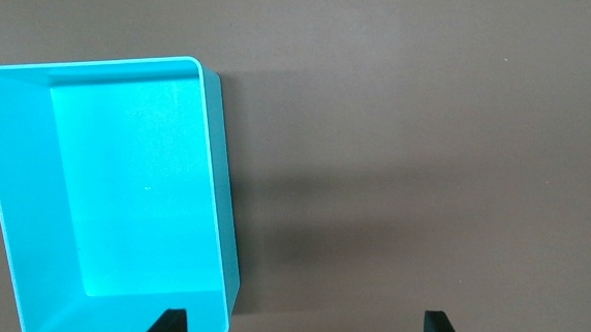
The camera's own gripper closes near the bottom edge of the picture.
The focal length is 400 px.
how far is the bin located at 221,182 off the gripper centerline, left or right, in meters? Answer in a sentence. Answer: The left/right gap between the gripper fingers and the bin located at 221,182 measures 0.124 m to the left.
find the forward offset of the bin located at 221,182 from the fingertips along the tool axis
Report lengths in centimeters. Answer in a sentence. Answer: The bin located at 221,182 lies ahead of the gripper tips, along the gripper axis, by 31.9 cm.
